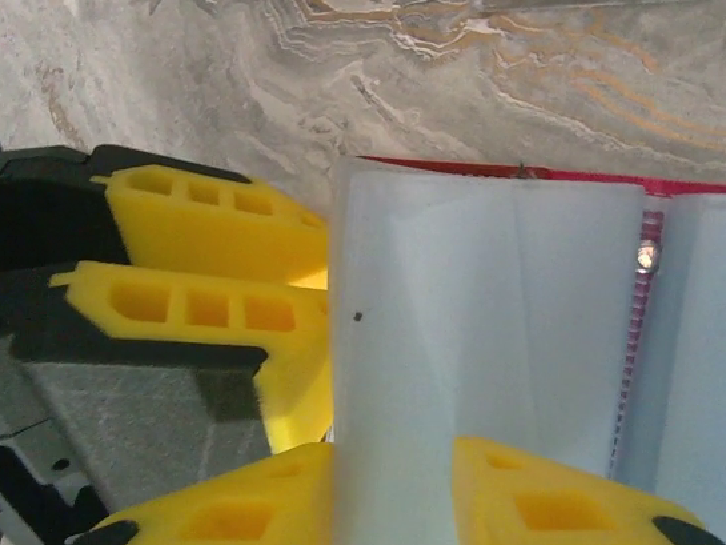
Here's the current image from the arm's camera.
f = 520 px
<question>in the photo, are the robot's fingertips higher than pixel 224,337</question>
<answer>No.</answer>
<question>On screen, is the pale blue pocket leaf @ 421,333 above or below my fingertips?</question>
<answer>Above.</answer>
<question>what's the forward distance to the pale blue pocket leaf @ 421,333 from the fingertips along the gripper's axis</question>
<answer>2.8 cm.</answer>
